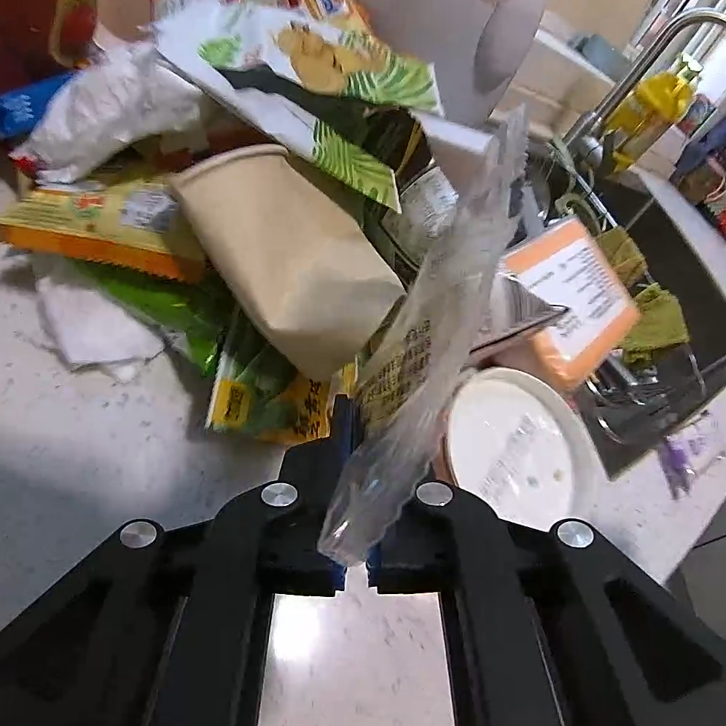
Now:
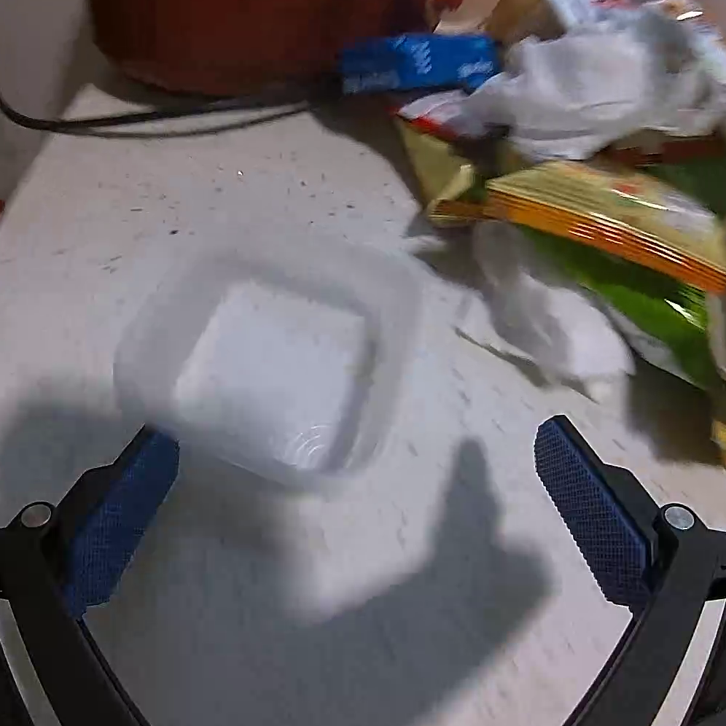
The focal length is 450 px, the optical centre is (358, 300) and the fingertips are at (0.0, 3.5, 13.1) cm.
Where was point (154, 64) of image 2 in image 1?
out of view
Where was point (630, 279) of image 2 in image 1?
[117, 275]
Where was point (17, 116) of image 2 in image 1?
out of view
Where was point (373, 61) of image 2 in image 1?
out of view
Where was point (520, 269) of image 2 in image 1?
[44, 278]
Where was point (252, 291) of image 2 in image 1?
out of view
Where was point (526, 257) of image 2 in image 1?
[61, 266]
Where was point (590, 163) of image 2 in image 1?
[83, 182]
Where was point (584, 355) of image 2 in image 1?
[82, 345]
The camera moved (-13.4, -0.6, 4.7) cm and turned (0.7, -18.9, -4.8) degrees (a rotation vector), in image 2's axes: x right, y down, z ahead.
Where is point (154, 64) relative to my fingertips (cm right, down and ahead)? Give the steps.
Same point in image 1: out of view, so can't triangulate
Depth: about 18.5 cm
Right of the camera: about -10.2 cm
Down from the camera: about -11.8 cm
From the fingertips = (right, down, depth) - fingertips = (-10.2, -11.8, 18.5) - (0.0, 3.5, 13.1) = (-10.2, -15.3, 5.4) cm
Between the fingers? no
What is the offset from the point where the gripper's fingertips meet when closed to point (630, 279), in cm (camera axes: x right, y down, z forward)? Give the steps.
Same point in image 1: (117, 275)
Lens distortion: too large to triangulate
Depth: about 14.1 cm
Right of the camera: about 9.8 cm
Down from the camera: about -0.8 cm
From the fingertips = (right, down, depth) - fingertips = (9.8, -0.8, 14.1) - (0.0, 3.5, 13.1) = (9.8, -4.3, 1.0) cm
Between the fingers? no
